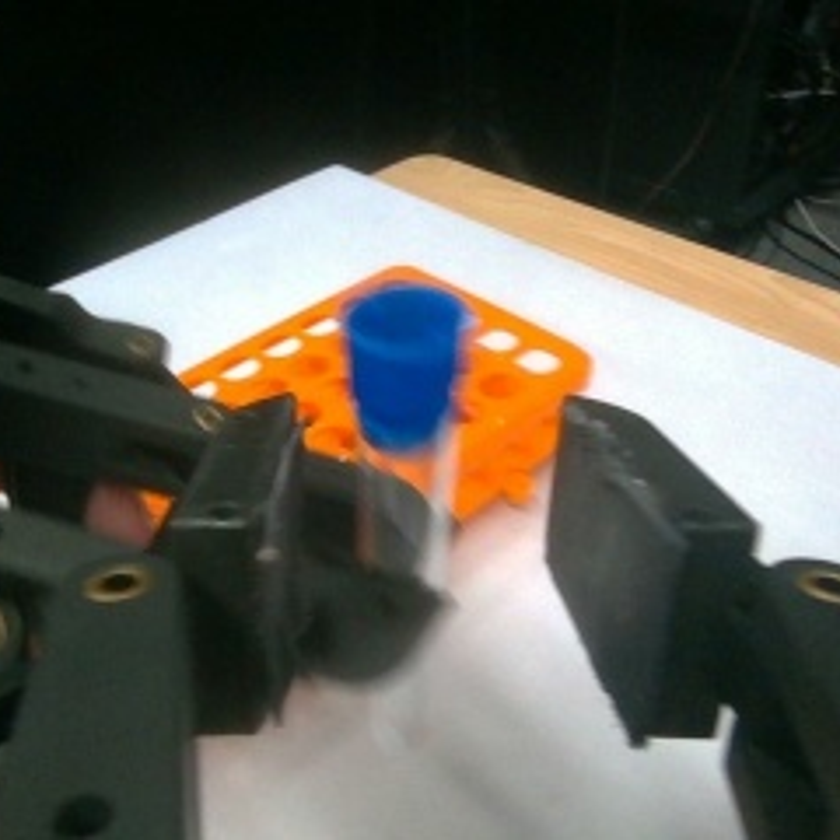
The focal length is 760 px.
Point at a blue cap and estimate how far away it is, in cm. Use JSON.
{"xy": [407, 320], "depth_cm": 9.8}
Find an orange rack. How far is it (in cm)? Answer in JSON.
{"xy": [243, 379], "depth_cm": 32.4}
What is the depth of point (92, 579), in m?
0.068
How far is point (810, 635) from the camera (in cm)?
6.0
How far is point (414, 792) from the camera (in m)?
0.235
